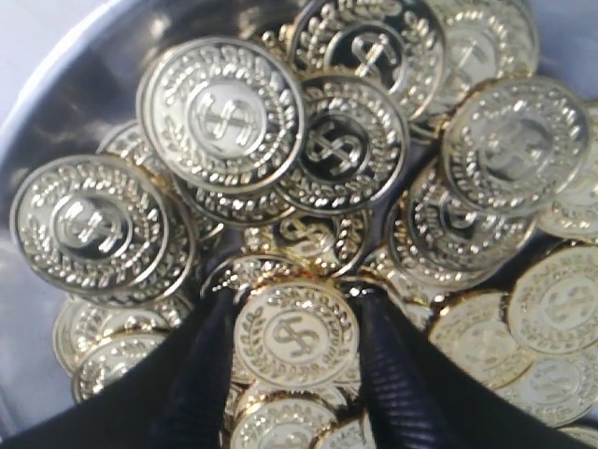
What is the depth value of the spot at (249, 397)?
12.6 cm.
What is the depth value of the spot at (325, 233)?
11.0 cm.
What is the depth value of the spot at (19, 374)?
11.7 cm.
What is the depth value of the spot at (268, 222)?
10.6 cm.
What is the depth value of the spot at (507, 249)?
11.4 cm.
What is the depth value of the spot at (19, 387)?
11.8 cm.
